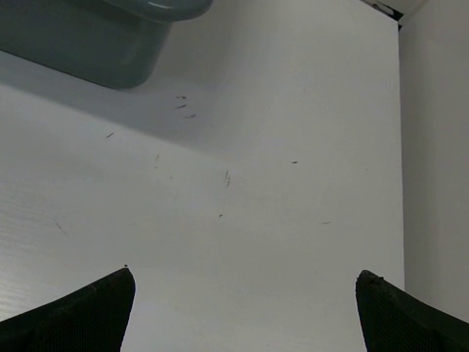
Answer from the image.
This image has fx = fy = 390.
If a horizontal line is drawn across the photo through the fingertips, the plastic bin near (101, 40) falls above it.
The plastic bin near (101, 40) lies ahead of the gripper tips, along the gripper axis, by 226 millimetres.
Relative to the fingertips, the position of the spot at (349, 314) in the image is lower.
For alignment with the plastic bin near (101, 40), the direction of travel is left.
